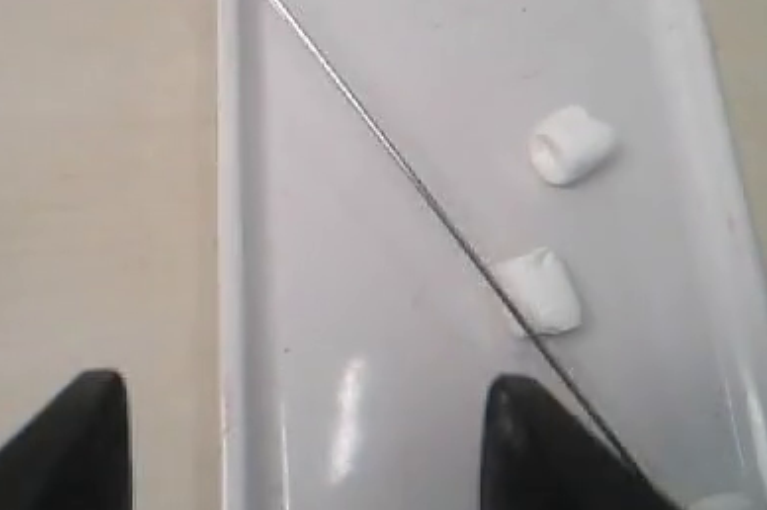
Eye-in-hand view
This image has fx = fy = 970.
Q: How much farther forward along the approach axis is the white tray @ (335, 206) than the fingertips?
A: about 189 millimeters
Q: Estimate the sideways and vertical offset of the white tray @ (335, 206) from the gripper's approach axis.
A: right: 9 millimeters / down: 45 millimeters
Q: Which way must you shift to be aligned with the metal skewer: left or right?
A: right
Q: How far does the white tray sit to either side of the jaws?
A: right: 9 millimeters
